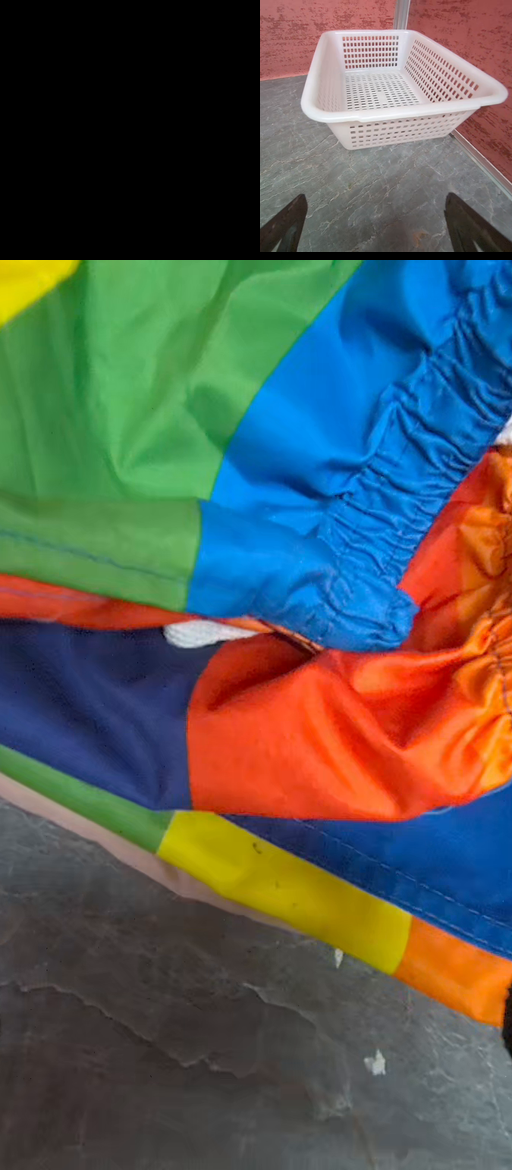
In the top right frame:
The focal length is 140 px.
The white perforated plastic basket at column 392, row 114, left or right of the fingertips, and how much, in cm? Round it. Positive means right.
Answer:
2
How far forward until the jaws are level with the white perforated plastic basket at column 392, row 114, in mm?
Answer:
71
